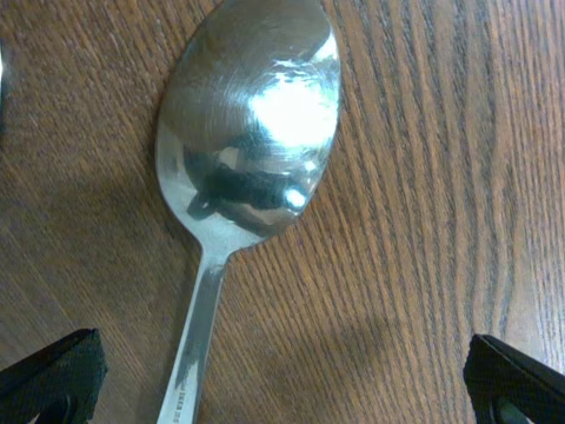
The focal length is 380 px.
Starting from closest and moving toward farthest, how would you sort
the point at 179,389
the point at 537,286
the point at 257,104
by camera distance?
the point at 257,104 < the point at 537,286 < the point at 179,389

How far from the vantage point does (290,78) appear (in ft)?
0.31

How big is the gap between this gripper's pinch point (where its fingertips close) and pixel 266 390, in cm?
5.4

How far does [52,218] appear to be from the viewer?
116mm

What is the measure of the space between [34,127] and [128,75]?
32 mm

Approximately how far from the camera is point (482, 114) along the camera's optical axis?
0.10 metres

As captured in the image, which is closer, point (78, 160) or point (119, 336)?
point (78, 160)

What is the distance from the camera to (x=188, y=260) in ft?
0.39

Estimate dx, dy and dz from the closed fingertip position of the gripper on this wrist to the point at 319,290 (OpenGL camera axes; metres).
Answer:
(0.012, 0.010, -0.027)

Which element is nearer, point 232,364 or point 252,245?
point 252,245

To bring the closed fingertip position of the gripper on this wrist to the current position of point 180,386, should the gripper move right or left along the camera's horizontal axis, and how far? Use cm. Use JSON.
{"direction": "left", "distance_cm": 3.7}

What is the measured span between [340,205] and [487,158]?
42mm

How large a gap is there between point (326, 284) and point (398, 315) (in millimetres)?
26

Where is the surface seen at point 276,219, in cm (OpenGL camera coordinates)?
(-0.2, -0.2, -10.7)

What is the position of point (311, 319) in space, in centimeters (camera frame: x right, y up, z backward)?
(1.0, -3.6, -12.6)

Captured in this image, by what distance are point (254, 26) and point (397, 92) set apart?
0.129ft

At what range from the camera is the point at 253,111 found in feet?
0.32

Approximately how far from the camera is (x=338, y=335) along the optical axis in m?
0.13

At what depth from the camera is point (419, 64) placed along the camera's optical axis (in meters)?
0.10

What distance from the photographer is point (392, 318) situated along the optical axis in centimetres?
12.5

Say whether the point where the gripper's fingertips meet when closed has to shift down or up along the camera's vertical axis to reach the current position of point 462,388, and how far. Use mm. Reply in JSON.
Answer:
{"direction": "down", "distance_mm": 28}

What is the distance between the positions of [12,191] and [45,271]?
2.8cm

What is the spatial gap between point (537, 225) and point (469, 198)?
0.89 inches

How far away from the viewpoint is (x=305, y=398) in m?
0.14

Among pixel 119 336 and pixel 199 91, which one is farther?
pixel 119 336

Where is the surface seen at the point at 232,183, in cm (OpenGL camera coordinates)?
(-1.3, 0.8, -10.3)

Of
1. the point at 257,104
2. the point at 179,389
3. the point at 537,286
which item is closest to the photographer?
the point at 257,104
